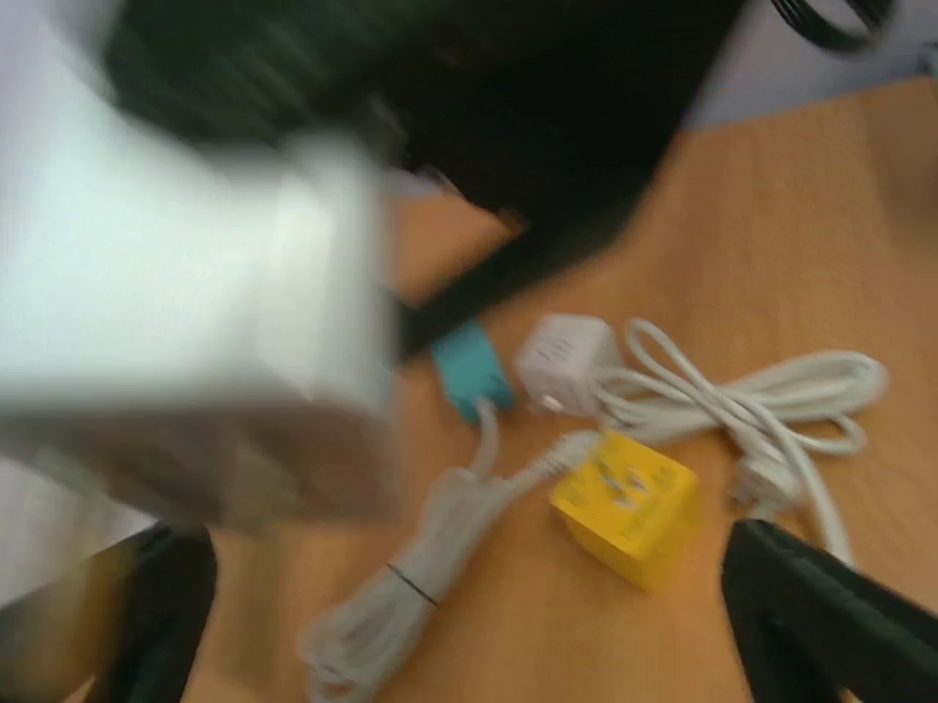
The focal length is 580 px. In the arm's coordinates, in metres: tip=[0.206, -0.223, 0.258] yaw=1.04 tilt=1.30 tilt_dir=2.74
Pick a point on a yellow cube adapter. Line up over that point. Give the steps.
Yellow cube adapter: pixel (626, 504)
Spot straight below the gripper: (468, 550)
Offset right in the picture ~ 0.000 m
Offset up in the picture ~ 0.125 m
Picture right, in the arm's axes = (cos(yaw), sin(yaw)) = (cos(1.04), sin(1.04)) = (0.506, 0.862)
Picture up, in the arm's axes = (-sin(yaw), cos(yaw)) = (-0.862, 0.506)
Move = offset right * picture right + offset up * picture up = 0.000 * (0.506, 0.862) + 0.125 * (-0.862, 0.506) = (-0.108, 0.063) m
Goal = tip + move = (0.206, -0.223) + (-0.108, 0.063) = (0.098, -0.160) m
Distance to move = sqrt((-0.108)**2 + 0.063**2) = 0.125 m
Lined up to begin with (within 0.02 m)? 0.125 >= 0.02, so no
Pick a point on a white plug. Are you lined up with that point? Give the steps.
White plug: pixel (559, 362)
Spot straight below the gripper: (468, 550)
Offset right in the picture ~ -0.027 m, after correcting for the viewing angle (in raw pixels, the point is right of the landing spot)
Offset up in the picture ~ 0.252 m
Picture right, in the arm's axes = (cos(yaw), sin(yaw)) = (cos(1.04), sin(1.04)) = (0.506, 0.862)
Picture up, in the arm's axes = (-sin(yaw), cos(yaw)) = (-0.862, 0.506)
Move = offset right * picture right + offset up * picture up = -0.027 * (0.506, 0.862) + 0.252 * (-0.862, 0.506) = (-0.231, 0.104) m
Goal = tip + move = (0.206, -0.223) + (-0.231, 0.104) = (-0.025, -0.119) m
Distance to move = sqrt((-0.231)**2 + 0.104**2) = 0.253 m
Lined up (within 0.02 m)? 0.253 >= 0.02, so no
